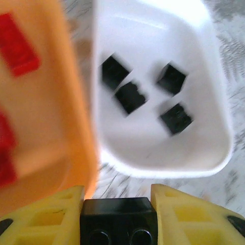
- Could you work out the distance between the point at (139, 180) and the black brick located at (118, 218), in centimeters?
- ~17.8 centimeters
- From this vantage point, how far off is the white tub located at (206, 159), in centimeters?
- ~23.2 centimeters
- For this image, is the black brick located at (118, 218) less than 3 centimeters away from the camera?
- nope
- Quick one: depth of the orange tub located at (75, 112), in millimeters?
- ~179 millimeters
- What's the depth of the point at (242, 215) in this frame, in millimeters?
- ~282 millimeters
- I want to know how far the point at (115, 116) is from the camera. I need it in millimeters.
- ~249 millimeters
